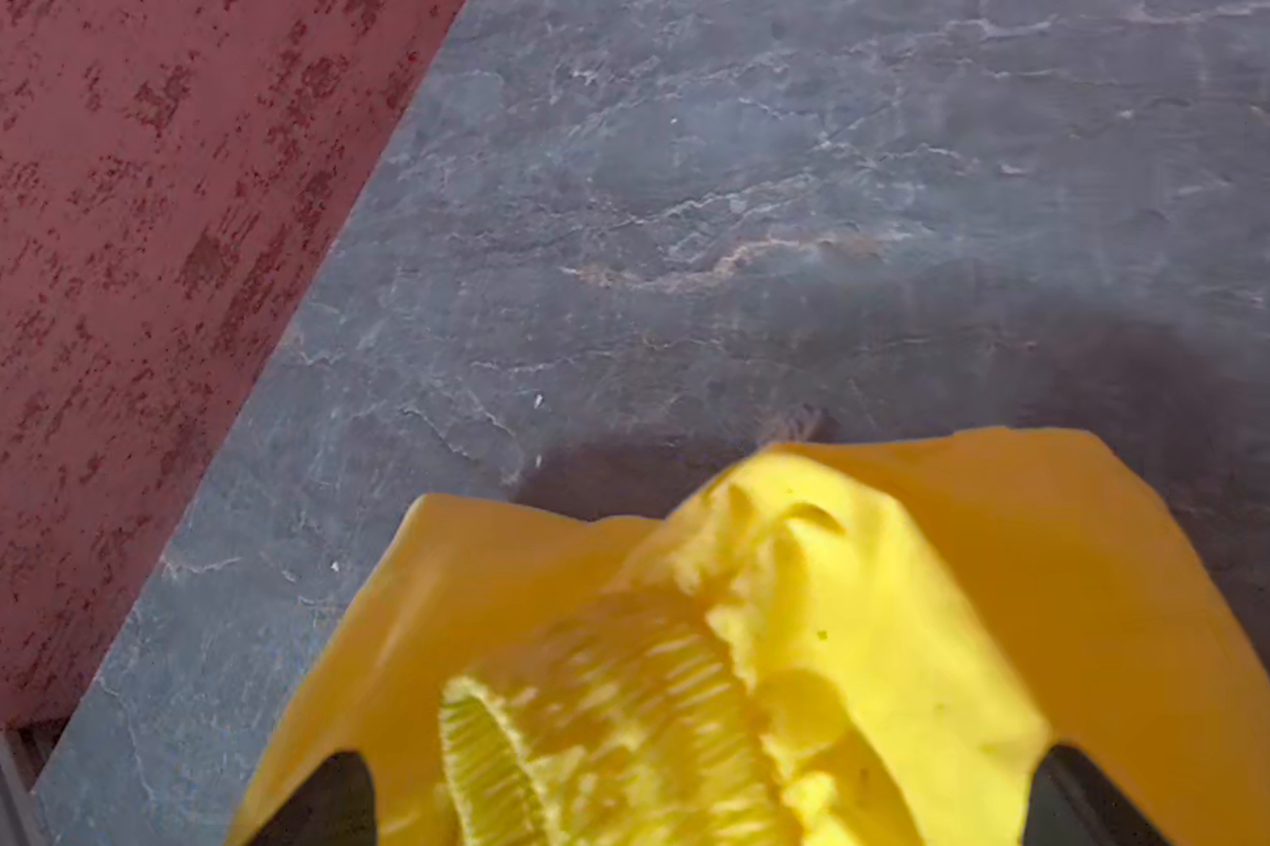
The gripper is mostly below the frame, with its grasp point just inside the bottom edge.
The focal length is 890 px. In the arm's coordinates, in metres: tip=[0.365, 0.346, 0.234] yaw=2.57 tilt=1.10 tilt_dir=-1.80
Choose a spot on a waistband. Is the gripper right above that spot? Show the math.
Waistband: pixel (642, 760)
Spot straight below the gripper: (964, 822)
Offset right in the image ≈ -0.053 m
Offset up in the image ≈ 0.011 m
Image right, in the arm's axes = (cos(yaw), sin(yaw)) = (cos(2.57), sin(2.57)) = (-0.841, 0.541)
Image up, in the arm's axes = (-sin(yaw), cos(yaw)) = (-0.541, -0.841)
Move = offset right * image right + offset up * image up = -0.053 * (-0.841, 0.541) + 0.011 * (-0.541, -0.841) = (0.039, -0.038) m
Goal = tip + move = (0.365, 0.346) + (0.039, -0.038) = (0.404, 0.308) m
Length of the move = sqrt(0.039^2 + (-0.038)^2) = 0.054 m
Lined up (within 0.02 m)? 0.054 >= 0.02, so no
